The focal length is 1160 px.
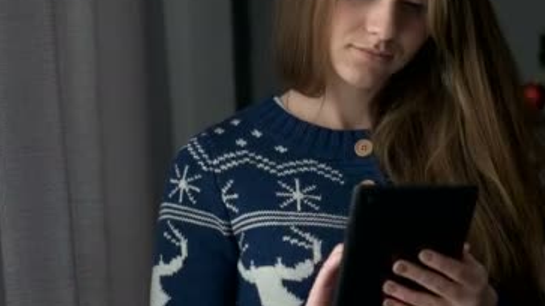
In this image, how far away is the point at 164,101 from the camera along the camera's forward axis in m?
2.38

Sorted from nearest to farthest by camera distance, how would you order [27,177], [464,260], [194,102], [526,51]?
[464,260], [27,177], [194,102], [526,51]

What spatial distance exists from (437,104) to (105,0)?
2.49ft

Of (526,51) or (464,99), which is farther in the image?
(526,51)

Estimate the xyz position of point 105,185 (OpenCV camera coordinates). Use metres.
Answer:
(-0.29, 0.06, 2.05)

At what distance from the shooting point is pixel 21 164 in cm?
167

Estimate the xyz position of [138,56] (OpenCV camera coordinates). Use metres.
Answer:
(-0.25, -0.18, 2.15)

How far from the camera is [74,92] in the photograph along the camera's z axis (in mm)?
1880

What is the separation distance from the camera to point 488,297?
1.35 m

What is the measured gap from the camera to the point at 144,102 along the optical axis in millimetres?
2188

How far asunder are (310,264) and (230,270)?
11 centimetres

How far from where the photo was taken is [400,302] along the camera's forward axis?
4.26 feet

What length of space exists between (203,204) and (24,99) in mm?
371

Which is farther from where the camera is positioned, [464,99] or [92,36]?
[92,36]

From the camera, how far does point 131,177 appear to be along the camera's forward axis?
2.14 meters

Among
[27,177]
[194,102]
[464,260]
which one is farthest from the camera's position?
[194,102]

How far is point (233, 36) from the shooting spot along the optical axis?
9.28 feet

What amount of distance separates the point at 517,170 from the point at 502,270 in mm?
132

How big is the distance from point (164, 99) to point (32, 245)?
74 centimetres

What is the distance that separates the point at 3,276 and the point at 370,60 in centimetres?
61

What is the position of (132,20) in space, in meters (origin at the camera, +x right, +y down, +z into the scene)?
(-0.26, -0.24, 2.13)

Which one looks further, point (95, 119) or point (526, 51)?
point (526, 51)

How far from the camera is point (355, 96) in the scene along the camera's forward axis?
1559 mm
